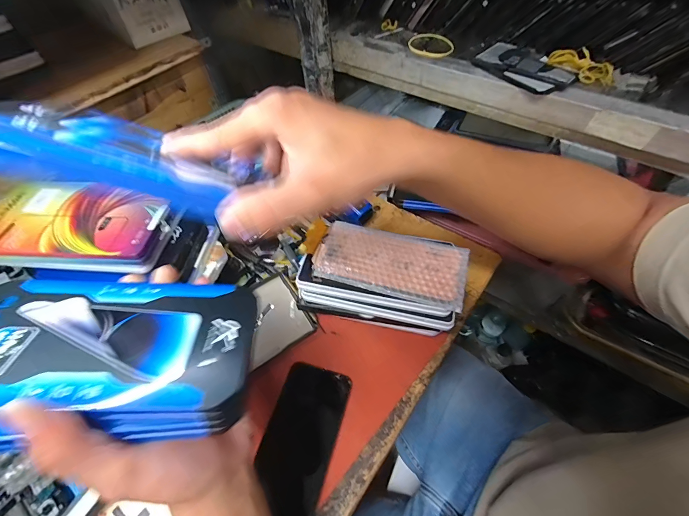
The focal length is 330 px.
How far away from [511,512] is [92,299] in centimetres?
43.4

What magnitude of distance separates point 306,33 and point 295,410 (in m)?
0.55

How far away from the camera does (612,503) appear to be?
23.9cm

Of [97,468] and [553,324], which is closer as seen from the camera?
[97,468]

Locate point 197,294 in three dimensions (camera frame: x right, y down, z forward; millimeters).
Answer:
(-103, 26, 228)

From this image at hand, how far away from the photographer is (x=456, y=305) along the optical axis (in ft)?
1.14

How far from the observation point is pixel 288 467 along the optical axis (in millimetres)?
506

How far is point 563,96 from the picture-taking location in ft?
0.99

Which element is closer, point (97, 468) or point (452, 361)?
point (97, 468)

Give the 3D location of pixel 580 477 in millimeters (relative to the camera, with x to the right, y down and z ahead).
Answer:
(199, 186, 275)

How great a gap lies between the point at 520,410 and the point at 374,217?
0.37 m

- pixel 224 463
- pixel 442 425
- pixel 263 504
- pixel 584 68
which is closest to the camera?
pixel 224 463

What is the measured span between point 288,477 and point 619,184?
55.4 centimetres

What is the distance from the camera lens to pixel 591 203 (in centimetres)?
26.7

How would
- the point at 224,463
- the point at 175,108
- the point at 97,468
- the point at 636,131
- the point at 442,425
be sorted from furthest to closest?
the point at 175,108 → the point at 442,425 → the point at 636,131 → the point at 224,463 → the point at 97,468

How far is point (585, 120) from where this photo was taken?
0.978 feet

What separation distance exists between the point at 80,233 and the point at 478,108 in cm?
41.9

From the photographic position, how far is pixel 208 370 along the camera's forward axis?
0.604 ft

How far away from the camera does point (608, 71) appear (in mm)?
300

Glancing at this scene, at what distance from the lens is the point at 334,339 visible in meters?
0.41

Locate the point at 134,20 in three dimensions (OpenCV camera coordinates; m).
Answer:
(-0.282, -0.319, 0.439)

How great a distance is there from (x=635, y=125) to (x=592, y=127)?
0.098 ft
